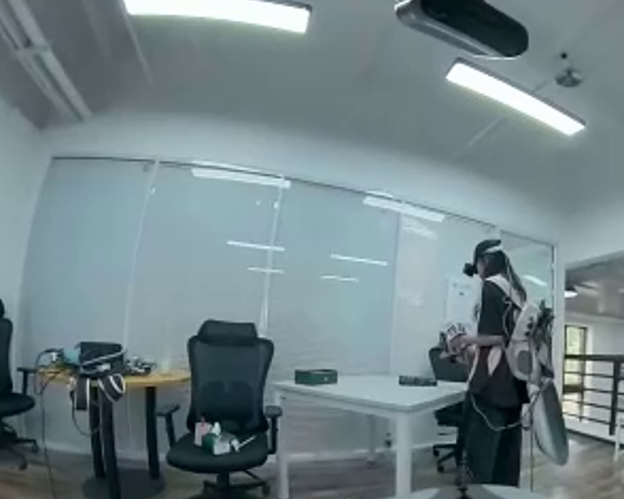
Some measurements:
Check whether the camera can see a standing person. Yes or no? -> Yes
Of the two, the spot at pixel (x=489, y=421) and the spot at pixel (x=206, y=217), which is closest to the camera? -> The spot at pixel (x=489, y=421)
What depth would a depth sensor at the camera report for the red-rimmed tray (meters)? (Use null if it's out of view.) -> null
